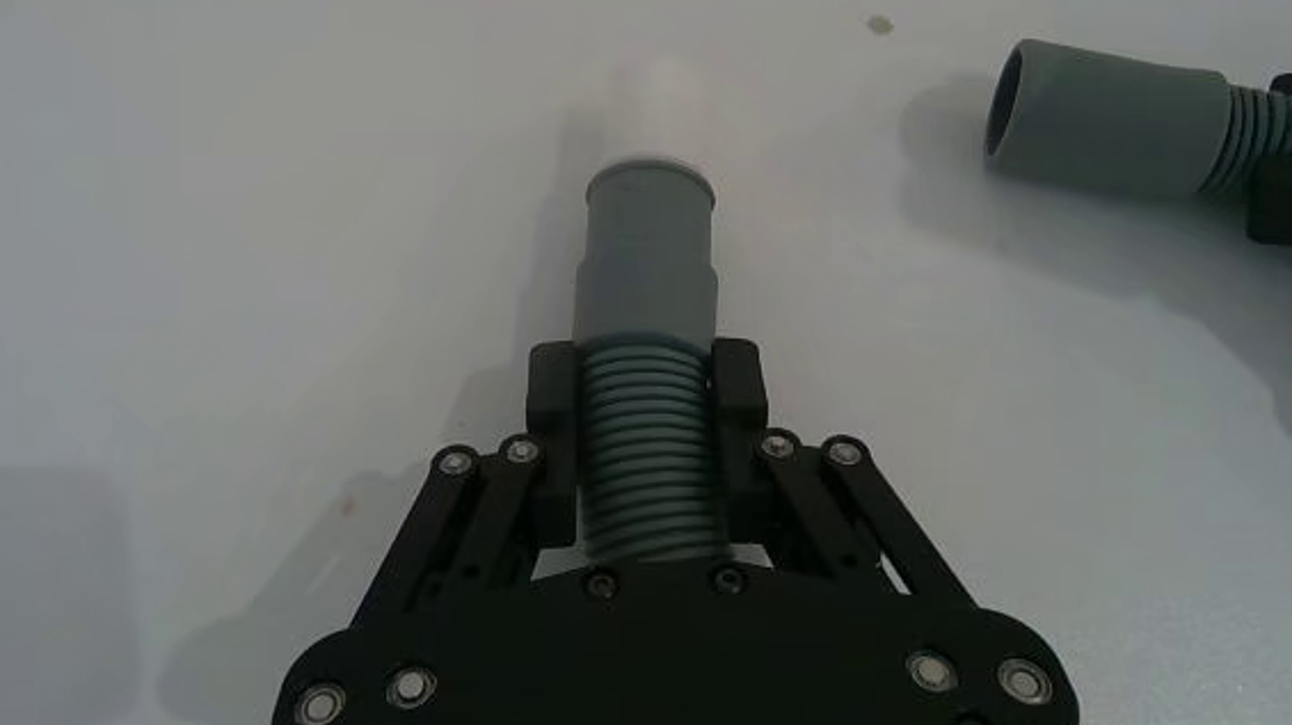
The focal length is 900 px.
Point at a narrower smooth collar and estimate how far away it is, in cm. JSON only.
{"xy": [650, 248], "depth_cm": 15.2}
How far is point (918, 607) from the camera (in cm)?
9.9
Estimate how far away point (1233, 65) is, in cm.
20.3
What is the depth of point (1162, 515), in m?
0.148
